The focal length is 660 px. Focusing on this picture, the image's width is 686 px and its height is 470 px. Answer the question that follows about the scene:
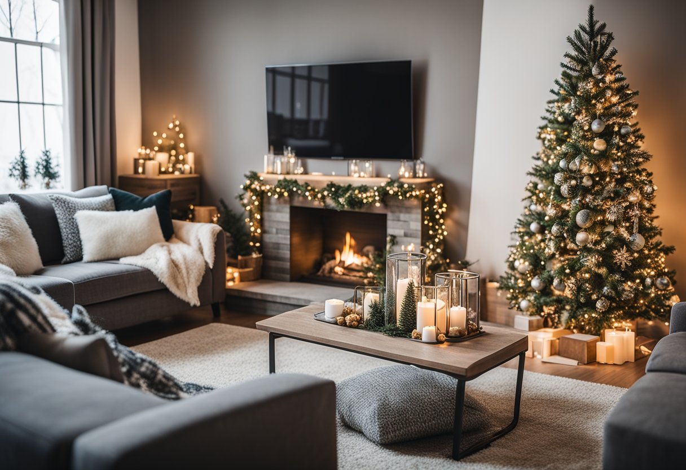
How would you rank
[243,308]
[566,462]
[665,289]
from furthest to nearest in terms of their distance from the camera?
[243,308]
[665,289]
[566,462]

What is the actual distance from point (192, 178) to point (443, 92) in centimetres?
247

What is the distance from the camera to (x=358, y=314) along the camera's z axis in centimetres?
316

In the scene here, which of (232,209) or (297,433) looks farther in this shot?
(232,209)

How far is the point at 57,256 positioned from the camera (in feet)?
14.8

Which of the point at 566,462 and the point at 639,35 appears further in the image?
the point at 639,35

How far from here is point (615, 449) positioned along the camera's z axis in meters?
1.80

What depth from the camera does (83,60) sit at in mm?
5711

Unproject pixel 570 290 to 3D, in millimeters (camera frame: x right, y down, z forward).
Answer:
(1438, 347, 4176)

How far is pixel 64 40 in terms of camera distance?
560 centimetres

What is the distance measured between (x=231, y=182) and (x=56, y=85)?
5.68 ft

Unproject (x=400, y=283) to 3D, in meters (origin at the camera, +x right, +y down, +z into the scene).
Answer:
(0.26, 0.22, 2.99)

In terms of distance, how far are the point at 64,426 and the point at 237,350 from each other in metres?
2.76

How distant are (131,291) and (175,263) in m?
0.39

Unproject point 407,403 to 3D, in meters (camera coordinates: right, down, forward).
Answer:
(0.27, 0.71, 2.80)

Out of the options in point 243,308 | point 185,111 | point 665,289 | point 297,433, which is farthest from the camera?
point 185,111

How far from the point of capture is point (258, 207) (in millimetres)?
5629

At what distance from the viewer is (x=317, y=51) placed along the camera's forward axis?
5496 mm

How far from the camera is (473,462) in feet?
8.57

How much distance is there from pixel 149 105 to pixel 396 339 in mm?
4444

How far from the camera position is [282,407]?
5.32ft

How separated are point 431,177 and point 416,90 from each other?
69cm

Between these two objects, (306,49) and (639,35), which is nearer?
(639,35)
